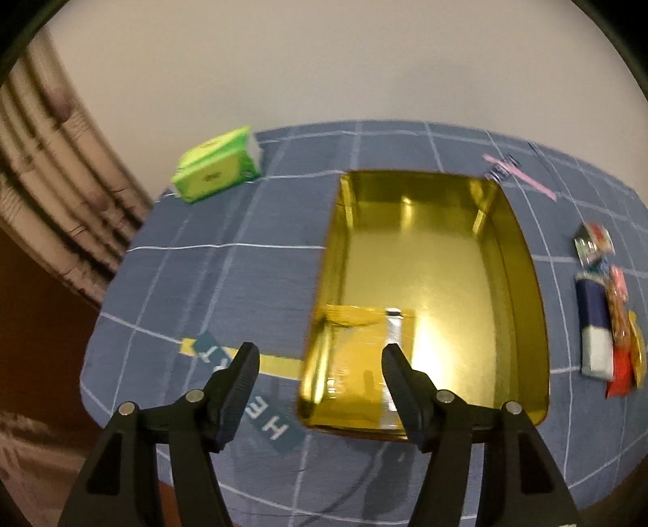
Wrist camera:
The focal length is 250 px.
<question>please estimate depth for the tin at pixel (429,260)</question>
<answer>22.4 cm</answer>
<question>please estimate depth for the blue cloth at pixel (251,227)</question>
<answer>29.3 cm</answer>
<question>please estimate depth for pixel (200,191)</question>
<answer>34.3 cm</answer>
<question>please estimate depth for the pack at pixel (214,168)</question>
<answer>31.7 cm</answer>
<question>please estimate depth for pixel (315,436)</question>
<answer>16.6 cm</answer>
